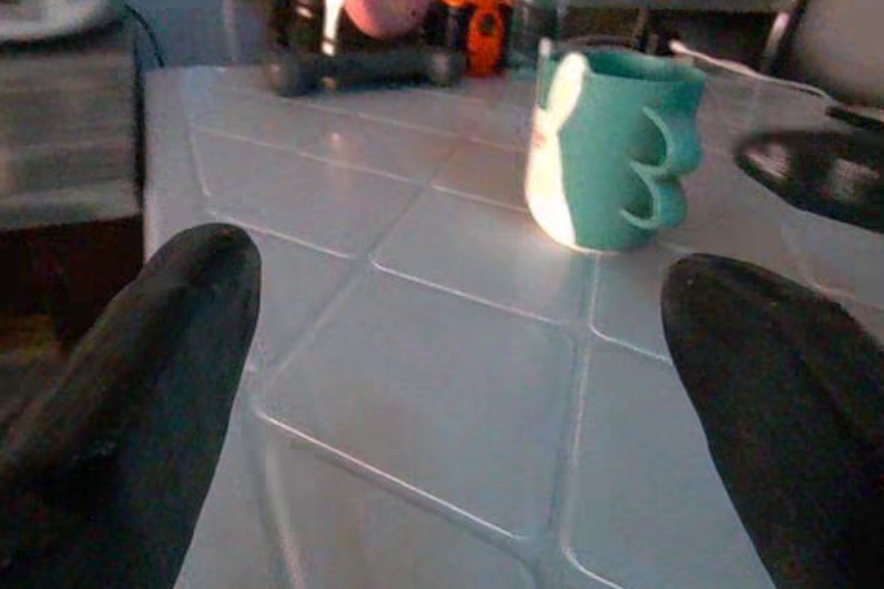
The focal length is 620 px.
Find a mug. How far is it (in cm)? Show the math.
Pixel: (605, 144)
Edges: (530, 140), (698, 160)
Apparent size = sqrt((698 - 530)^2 + (160 - 140)^2) = 169 px
Physical size: about 8.4 cm
Depth = focal length * physical size / apparent size = 620 * 8.4 / 169 = 30.8 cm
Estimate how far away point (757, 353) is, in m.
0.08
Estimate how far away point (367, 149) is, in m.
0.46
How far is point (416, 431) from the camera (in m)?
0.21
